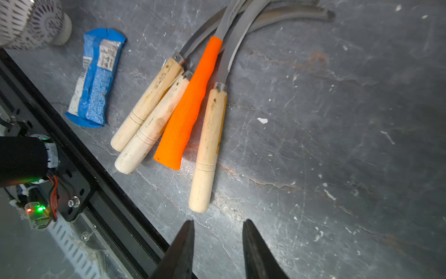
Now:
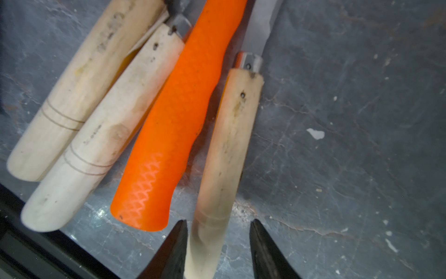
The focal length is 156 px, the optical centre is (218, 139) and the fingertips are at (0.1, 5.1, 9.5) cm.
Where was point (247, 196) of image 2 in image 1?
[227, 162]
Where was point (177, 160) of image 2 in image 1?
[184, 131]
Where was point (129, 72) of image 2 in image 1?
[166, 96]
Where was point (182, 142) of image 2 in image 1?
[187, 122]
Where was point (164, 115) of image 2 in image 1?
[179, 111]
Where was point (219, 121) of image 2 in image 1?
[205, 114]
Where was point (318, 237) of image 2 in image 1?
[276, 189]
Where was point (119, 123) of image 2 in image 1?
[161, 117]
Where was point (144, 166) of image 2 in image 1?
[170, 134]
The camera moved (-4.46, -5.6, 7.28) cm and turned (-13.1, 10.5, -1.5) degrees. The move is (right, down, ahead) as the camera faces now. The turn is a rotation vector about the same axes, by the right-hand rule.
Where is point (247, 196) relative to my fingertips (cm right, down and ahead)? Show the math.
In image 1: (227, 162)
Lens distortion: small
Without the rotation = (227, 162) rotated by (13.1, -10.5, 1.5) degrees = (198, 126)
Parallax in y = 126 - 196 = -70 px
Pixels from centre = 126 - 139 = -13 px
Depth = (focal length · move down - pixels from centre · move ahead) / parallax = (156 · (-5.6) - (-13) · 7.28) / (-70) = (-873.6 - (-94.64)) / (-70) = -778.96 / (-70) = 11.1 cm
Right of the camera ≈ 2.0 cm
Down from the camera ≈ 3.8 cm
Offset = (right, down, depth) - fingertips = (2.0, 3.8, 11.1) - (0.1, 5.1, 9.5) = (1.9, -1.3, 1.6) cm
Would closing now pinch that exact spot? no
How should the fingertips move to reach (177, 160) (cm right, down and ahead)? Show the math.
In image 1: (184, 131)
Lens distortion: small
Without the rotation = (184, 131) rotated by (13.1, -10.5, 1.5) degrees = (151, 91)
Parallax in y = 91 - 160 = -69 px
Pixels from centre = 91 - 139 = -48 px
Depth = (focal length · move down - pixels from centre · move ahead) / parallax = (156 · (-5.6) - (-48) · 7.28) / (-69) = (-873.6 - (-349.44)) / (-69) = -524.16 / (-69) = 7.6 cm
Right of the camera = (x - centre x) · depth / focal length = (177 - 218) · 7.6 / 156 = -2.0 cm
Down from the camera = (y - centre y) · depth / focal length = (160 - 139) · 7.6 / 156 = 1.0 cm
Offset = (right, down, depth) - fingertips = (-2.0, 1.0, 7.6) - (0.1, 5.1, 9.5) = (-2.1, -4.1, -1.9) cm
Would closing now pinch that exact spot? no
